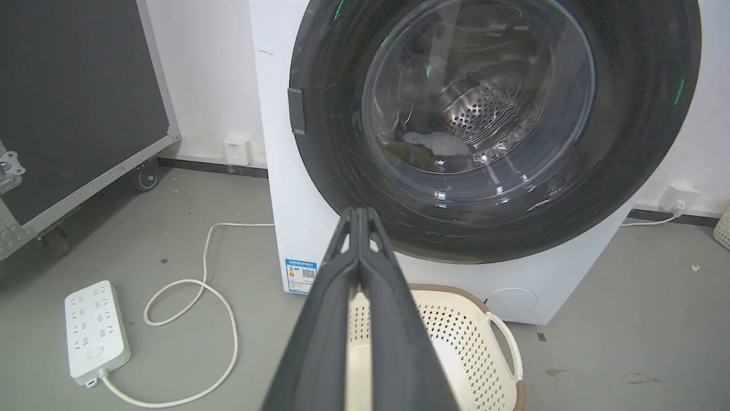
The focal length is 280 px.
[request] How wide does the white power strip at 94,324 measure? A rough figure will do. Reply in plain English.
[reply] The breadth of the white power strip at 94,324 is about 109 mm.
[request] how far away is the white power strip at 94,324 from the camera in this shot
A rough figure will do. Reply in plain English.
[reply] The estimated depth of the white power strip at 94,324 from the camera is 570 mm.
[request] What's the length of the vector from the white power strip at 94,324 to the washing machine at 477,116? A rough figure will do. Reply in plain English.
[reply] The 3D distance between the white power strip at 94,324 and the washing machine at 477,116 comes to 858 mm.
